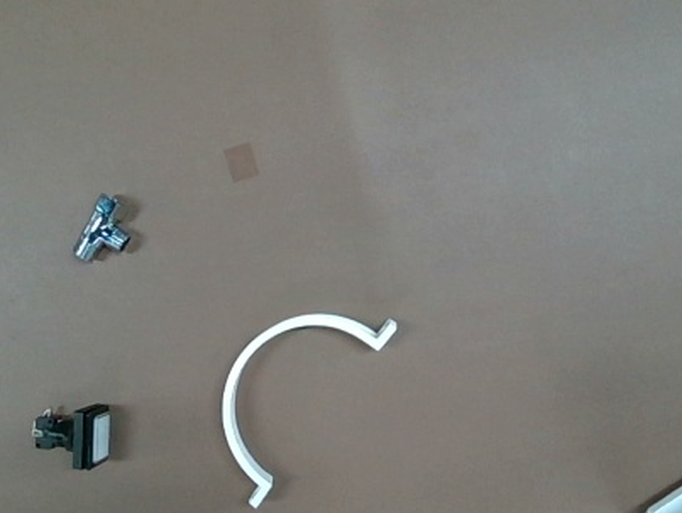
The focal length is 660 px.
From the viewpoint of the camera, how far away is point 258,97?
57.4 cm

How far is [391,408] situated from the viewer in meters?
0.571

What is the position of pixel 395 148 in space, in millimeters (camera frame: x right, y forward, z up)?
(46, 576, 93)

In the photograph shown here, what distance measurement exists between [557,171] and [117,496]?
1.578 ft

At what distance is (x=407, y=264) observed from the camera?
0.574m

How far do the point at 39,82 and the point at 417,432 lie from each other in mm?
450

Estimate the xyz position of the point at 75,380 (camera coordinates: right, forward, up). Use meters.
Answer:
(-0.234, 0.567, -0.109)

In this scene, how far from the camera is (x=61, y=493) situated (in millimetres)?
565

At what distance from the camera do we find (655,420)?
0.574 m

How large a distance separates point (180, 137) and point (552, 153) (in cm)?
32.3

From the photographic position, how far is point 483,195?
576mm

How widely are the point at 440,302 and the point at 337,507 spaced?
20.2 centimetres

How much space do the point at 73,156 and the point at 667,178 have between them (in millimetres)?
518

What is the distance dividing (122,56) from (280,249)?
216mm

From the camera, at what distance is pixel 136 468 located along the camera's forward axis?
0.566m

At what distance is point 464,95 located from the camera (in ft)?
1.896

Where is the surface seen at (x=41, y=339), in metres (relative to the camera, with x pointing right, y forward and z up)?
(-0.264, 0.567, -0.073)

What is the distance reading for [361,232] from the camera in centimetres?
57.4
